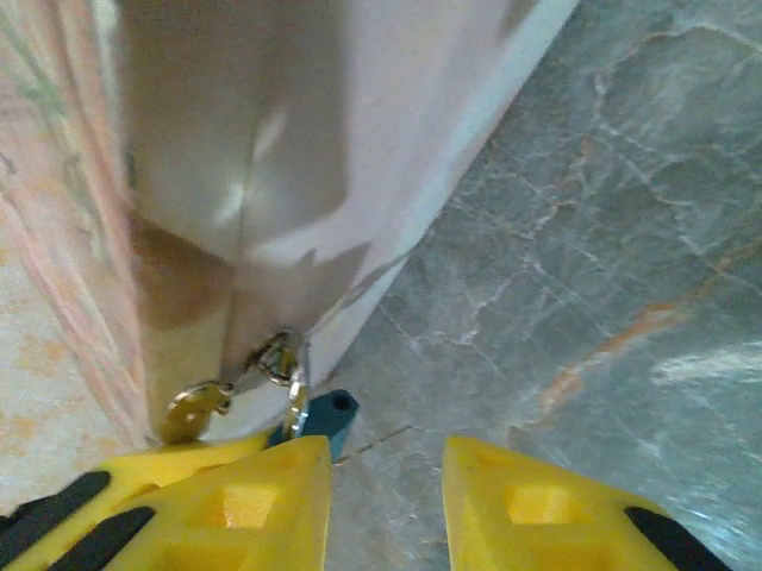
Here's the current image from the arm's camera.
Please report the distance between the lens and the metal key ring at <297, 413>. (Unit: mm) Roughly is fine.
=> 109
